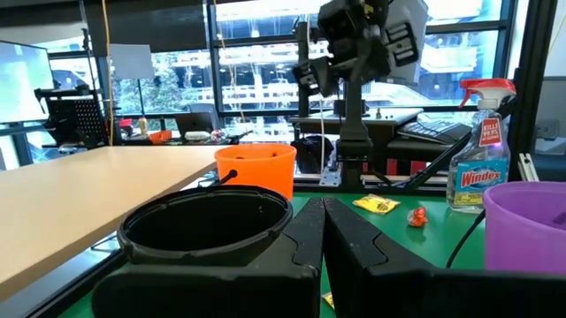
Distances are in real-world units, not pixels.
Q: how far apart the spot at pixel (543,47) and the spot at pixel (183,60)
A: ~350.2 cm.
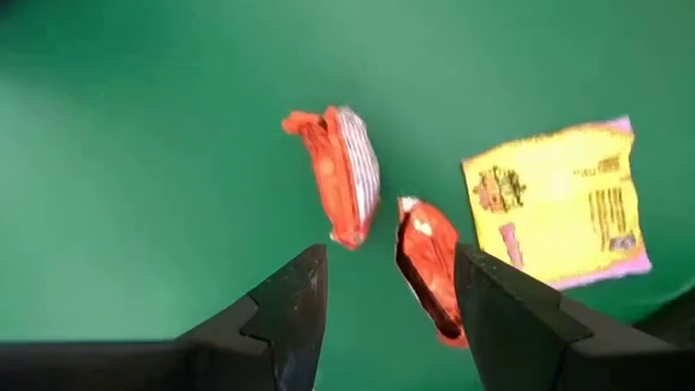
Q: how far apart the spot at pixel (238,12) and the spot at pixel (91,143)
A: ~10.5 cm.
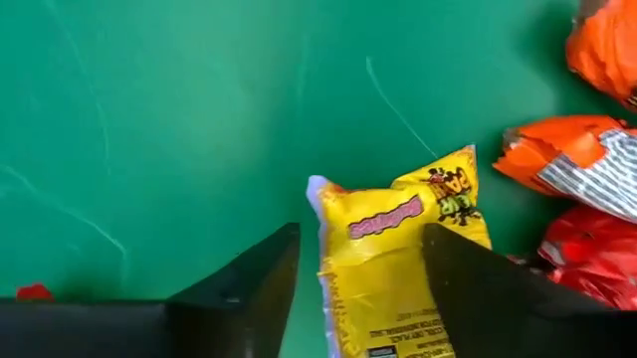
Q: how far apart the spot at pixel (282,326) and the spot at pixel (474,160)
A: ~8.3 cm.
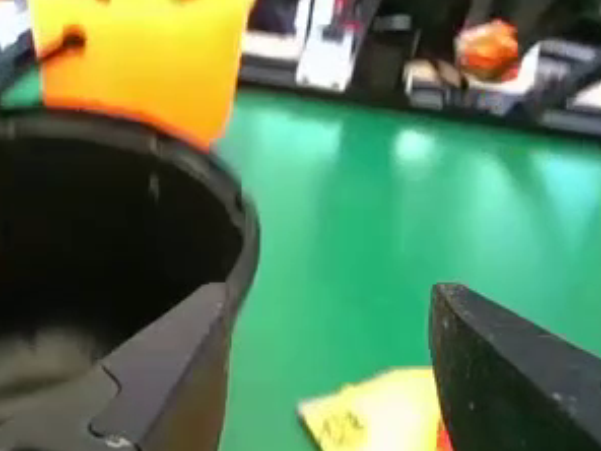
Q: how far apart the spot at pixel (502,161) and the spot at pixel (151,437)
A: ~57.3 cm.
